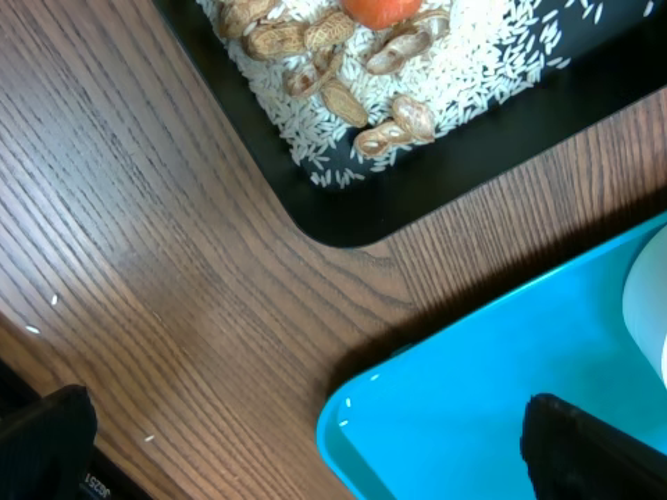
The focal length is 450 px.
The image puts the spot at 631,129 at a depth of twenty-one centimetres.
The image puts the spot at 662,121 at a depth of twenty-one centimetres.
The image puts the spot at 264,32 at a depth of sixteen centimetres.
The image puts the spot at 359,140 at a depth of nineteen centimetres.
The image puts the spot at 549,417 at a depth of nine centimetres.
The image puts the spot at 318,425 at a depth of twenty-five centimetres.
